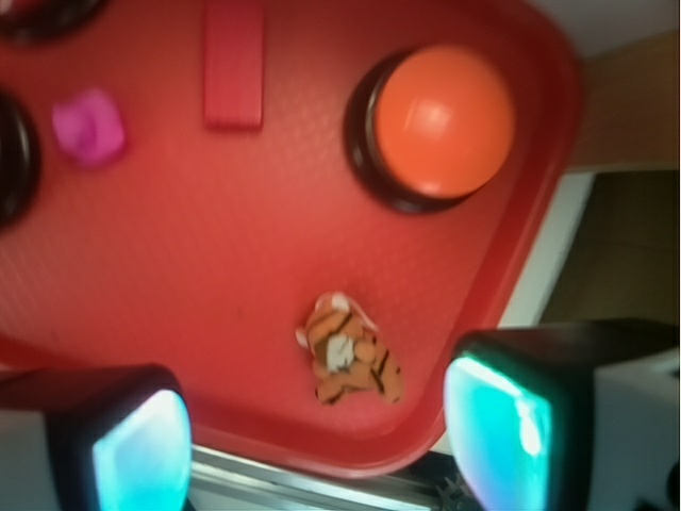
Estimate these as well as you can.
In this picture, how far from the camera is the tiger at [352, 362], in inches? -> Looks like 7.1 inches.
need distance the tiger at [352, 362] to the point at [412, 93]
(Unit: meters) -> They're about 0.136 meters apart.
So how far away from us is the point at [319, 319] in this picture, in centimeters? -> Close to 18.3 centimeters.
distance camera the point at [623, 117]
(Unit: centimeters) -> Somewhere near 16.5 centimeters.
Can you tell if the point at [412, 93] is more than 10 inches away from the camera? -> No.
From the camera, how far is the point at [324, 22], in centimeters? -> Its depth is about 18.1 centimeters.
